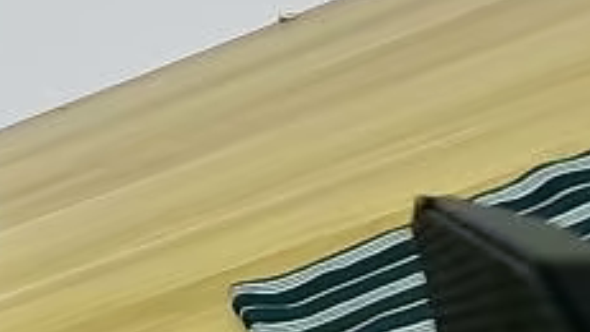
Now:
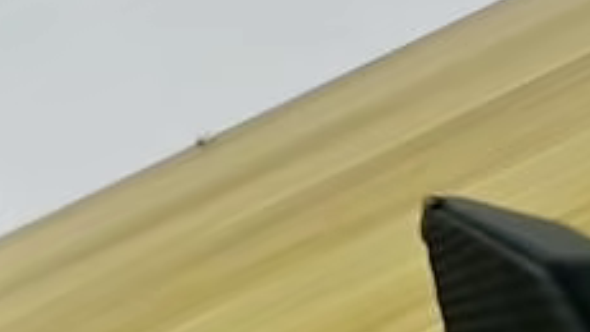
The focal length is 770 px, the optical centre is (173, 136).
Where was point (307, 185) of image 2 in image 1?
[364, 51]
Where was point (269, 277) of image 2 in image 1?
[310, 115]
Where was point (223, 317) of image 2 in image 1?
[265, 143]
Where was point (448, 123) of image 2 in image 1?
[505, 2]
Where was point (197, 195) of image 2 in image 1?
[267, 60]
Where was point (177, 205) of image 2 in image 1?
[247, 67]
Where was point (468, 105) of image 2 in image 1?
out of view
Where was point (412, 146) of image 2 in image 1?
[466, 20]
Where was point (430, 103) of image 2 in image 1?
out of view
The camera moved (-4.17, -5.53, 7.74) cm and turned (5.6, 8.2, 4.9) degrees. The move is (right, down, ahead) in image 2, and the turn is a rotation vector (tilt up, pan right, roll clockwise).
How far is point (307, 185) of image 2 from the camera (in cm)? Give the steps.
In image 1: (364, 51)
Lens distortion: small
Without the rotation = (364, 51) rotated by (-5.6, -8.2, -4.9) degrees = (245, 117)
Disparity in y = 117 - 185 = -68 px
Pixels from centre = 117 - 136 = -19 px
Depth = (focal length * move down - pixels from centre * move ahead) / disparity = (770 * (-5.53) - (-19) * 7.74) / (-68) = (-4258.1 - (-147.06)) / (-68) = -4111.04 / (-68) = 60.5 cm
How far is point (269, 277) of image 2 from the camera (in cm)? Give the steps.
In image 1: (310, 115)
Lens distortion: small
Without the rotation = (310, 115) rotated by (-5.6, -8.2, -4.9) degrees = (200, 183)
Disparity in y = 183 - 277 = -94 px
Pixels from centre = 183 - 136 = 47 px
Depth = (focal length * move down - pixels from centre * move ahead) / disparity = (770 * (-5.53) - 47 * 7.74) / (-94) = (-4258.1 - 363.78) / (-94) = -4621.88 / (-94) = 49.2 cm
